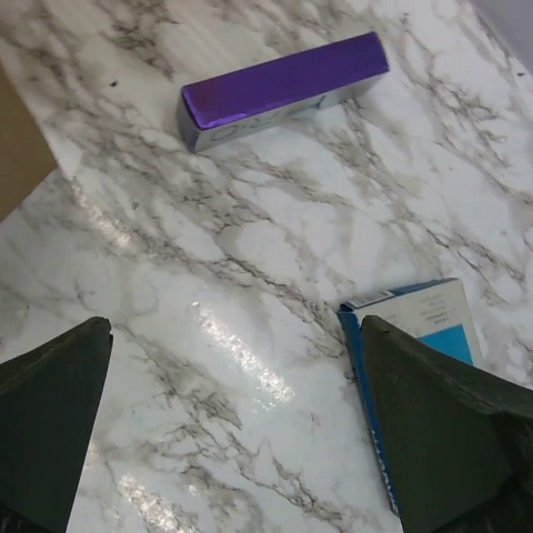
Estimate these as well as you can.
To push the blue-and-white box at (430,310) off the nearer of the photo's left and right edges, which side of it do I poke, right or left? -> left
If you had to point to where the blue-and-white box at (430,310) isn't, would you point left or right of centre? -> left
